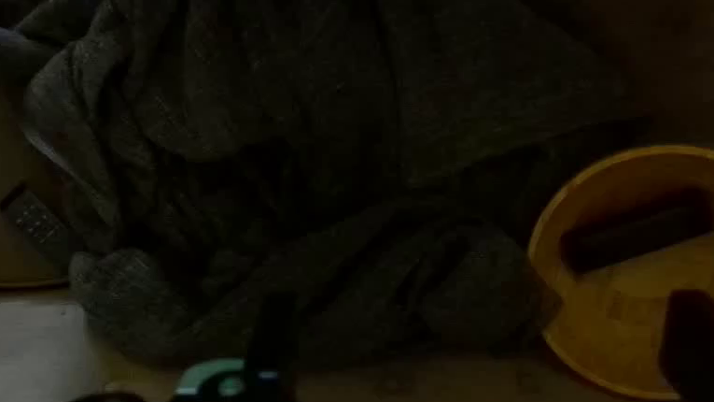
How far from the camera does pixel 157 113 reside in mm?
705

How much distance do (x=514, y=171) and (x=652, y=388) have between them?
0.283 m

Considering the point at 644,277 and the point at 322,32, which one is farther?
the point at 644,277

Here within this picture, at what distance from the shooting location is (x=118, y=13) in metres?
0.688

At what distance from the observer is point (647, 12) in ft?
2.479

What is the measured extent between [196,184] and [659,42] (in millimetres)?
533

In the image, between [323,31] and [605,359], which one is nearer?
[323,31]

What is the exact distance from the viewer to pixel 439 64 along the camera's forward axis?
711 mm

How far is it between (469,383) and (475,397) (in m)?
0.019

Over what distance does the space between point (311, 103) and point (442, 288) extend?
238mm

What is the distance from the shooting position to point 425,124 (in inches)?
28.19

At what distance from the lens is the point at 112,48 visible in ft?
2.239

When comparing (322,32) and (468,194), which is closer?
(322,32)

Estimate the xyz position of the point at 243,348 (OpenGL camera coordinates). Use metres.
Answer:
(-0.123, -0.159, -0.731)

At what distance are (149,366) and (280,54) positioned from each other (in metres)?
0.393

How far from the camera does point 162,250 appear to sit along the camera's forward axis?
2.568ft

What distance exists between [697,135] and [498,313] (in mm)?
312

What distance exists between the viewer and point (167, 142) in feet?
2.341

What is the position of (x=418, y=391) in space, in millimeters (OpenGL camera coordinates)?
(70, -216, -768)

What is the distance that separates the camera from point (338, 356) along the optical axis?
75.4cm

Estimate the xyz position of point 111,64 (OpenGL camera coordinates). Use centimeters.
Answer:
(-24.2, 13.4, -68.3)
